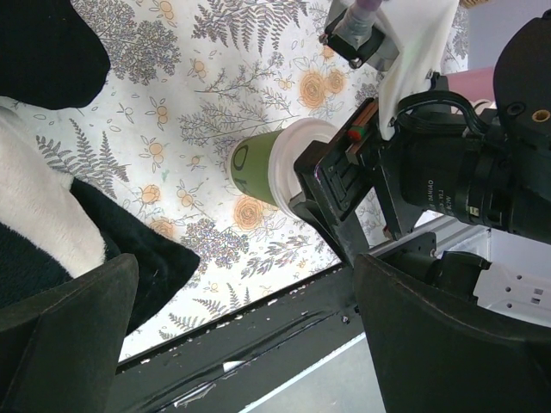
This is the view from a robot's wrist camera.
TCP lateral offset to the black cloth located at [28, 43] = 14 centimeters left
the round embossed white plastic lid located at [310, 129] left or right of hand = right
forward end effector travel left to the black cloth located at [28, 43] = 15 centimeters
